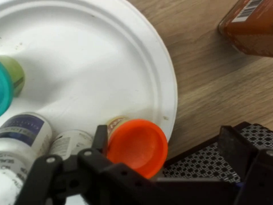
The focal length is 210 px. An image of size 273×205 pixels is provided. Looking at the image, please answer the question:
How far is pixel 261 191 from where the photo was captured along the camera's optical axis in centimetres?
8.3

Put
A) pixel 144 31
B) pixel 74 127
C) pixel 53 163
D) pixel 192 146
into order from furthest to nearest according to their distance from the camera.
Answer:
pixel 192 146, pixel 74 127, pixel 144 31, pixel 53 163

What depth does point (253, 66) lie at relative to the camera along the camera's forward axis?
22.9cm

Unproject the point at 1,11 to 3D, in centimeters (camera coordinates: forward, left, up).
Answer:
(15.7, 10.5, 7.1)

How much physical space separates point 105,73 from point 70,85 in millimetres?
36

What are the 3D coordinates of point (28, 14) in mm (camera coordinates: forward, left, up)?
(167, 89, 72)

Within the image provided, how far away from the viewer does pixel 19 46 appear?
0.178m

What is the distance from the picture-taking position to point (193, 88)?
224mm

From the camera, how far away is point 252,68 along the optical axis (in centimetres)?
23.0

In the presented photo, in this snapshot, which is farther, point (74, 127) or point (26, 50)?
point (74, 127)

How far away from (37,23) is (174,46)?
126mm

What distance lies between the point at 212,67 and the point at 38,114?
0.183 metres

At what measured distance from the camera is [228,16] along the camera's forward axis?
0.661 feet

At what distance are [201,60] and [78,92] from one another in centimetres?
12.7

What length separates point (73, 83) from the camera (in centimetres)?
19.7

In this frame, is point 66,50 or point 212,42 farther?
point 212,42

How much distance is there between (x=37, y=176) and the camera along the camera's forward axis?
0.303 feet

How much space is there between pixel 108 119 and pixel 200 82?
0.103 m

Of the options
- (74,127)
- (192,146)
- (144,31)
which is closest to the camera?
(144,31)

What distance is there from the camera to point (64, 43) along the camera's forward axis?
18.4 centimetres

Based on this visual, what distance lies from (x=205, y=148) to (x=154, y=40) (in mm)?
130

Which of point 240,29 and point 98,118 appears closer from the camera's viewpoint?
point 240,29

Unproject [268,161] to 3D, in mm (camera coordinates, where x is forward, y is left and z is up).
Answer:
(111, -68, -30)
